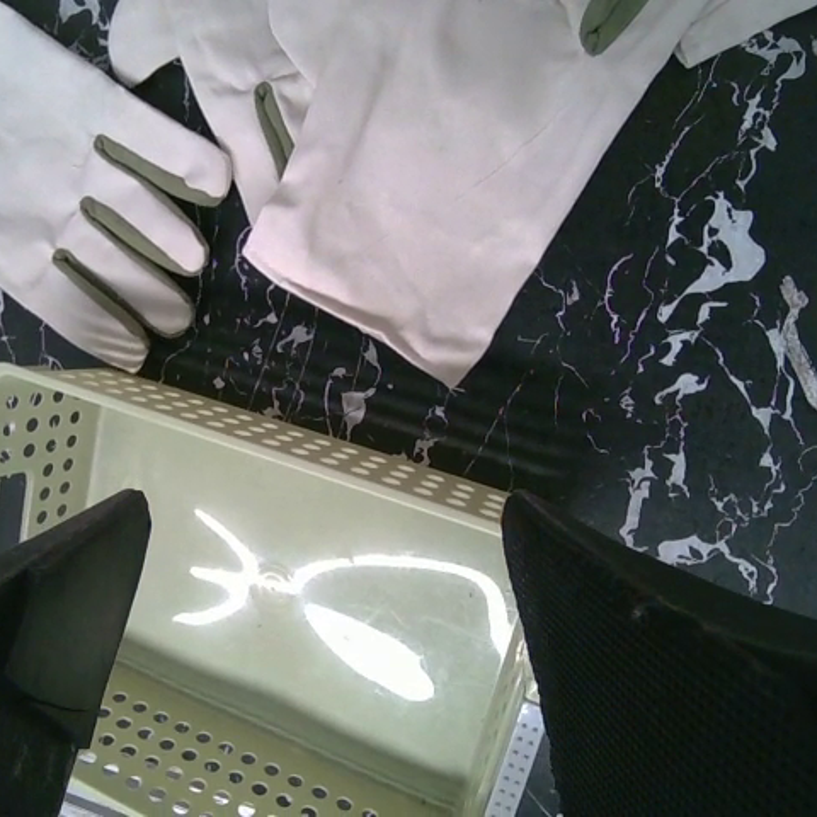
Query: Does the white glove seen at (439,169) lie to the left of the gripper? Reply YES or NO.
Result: NO
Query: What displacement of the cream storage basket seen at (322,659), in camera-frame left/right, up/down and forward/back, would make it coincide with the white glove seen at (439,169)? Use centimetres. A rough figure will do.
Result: right by 6, then up by 25, then back by 7
